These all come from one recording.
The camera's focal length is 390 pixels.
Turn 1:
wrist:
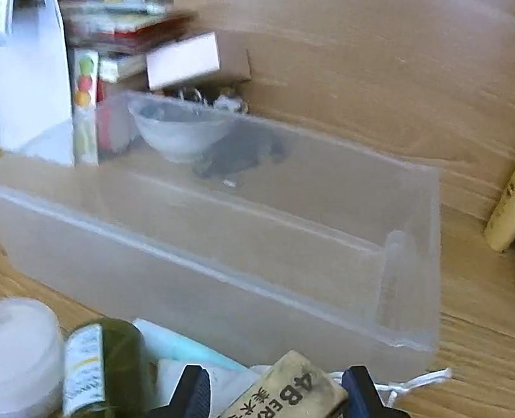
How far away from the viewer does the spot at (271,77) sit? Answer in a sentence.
Relative to the camera, the spot at (271,77) sits at a depth of 37.6 cm.

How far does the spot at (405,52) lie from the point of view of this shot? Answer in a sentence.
The spot at (405,52) is at a depth of 31.9 cm.

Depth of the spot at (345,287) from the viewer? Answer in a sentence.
The camera's distance to the spot at (345,287) comes out to 25.4 cm.

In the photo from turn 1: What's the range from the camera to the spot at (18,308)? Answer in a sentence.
Along the camera's viewing axis, the spot at (18,308) is 16.9 cm out.

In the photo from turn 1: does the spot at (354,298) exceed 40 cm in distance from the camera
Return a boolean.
False

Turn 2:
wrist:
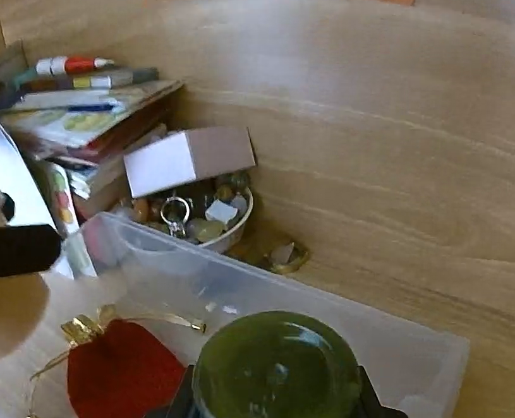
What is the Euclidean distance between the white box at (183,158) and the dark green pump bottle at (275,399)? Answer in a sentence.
In the real scene, the white box at (183,158) and the dark green pump bottle at (275,399) are separated by 19.3 cm, point to point.

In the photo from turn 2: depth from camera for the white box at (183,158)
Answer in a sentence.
The white box at (183,158) has a depth from the camera of 25.5 cm.

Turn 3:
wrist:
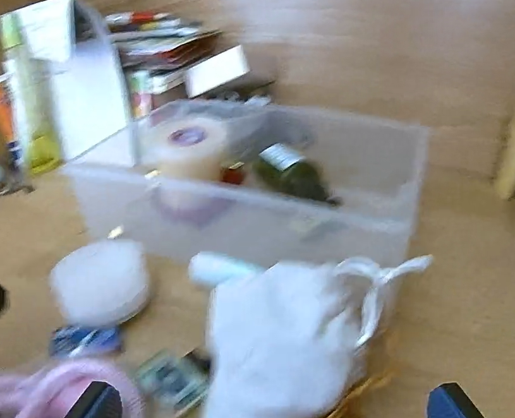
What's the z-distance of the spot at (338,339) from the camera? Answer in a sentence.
Relative to the camera, the spot at (338,339) sits at a depth of 16.4 cm.

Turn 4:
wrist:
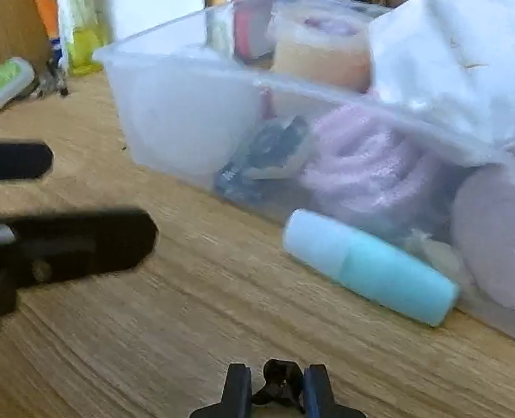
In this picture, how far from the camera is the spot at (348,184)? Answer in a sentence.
The spot at (348,184) is at a depth of 14.0 cm.

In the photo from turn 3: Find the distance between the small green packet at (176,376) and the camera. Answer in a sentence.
The camera is separated from the small green packet at (176,376) by 19.0 cm.

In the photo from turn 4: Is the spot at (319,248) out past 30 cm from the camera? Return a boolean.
False

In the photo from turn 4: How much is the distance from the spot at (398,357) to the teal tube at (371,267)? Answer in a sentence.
Taking depth into account, the spot at (398,357) and the teal tube at (371,267) are 3.5 cm apart.

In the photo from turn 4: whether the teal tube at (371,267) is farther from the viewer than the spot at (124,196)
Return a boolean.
False

